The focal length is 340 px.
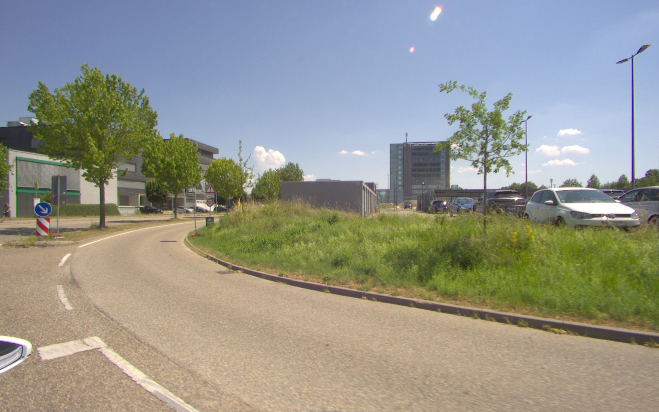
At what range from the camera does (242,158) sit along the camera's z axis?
18.3 metres

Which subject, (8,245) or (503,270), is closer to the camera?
(503,270)

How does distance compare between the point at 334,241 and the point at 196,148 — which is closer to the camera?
the point at 334,241

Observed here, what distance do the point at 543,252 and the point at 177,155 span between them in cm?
3425

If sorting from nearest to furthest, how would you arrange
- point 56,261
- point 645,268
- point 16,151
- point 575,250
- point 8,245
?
point 645,268
point 575,250
point 56,261
point 8,245
point 16,151

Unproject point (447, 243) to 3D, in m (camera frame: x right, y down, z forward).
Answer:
(2.79, 0.71, 8.00)

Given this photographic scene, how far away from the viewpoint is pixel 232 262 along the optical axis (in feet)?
33.3

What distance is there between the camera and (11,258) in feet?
34.8

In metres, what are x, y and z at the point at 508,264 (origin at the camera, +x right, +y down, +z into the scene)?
(3.50, 0.97, 6.59)

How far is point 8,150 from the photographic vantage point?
31281 millimetres

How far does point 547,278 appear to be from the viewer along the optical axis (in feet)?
19.0

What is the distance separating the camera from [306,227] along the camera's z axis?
12.3 m

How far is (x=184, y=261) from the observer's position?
10.8 metres

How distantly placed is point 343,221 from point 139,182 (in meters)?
79.7

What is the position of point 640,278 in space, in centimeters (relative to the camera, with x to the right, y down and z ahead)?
(490, 101, 531)

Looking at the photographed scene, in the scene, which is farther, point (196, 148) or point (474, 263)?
point (196, 148)

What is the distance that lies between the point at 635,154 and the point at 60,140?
35.7 metres

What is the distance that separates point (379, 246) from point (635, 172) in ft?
74.6

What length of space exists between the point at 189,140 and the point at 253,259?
30.5 metres

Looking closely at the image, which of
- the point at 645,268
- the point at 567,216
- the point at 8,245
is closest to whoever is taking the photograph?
the point at 645,268

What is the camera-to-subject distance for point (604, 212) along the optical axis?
8330 millimetres

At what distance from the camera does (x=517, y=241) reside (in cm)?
675

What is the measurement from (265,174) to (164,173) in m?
31.5
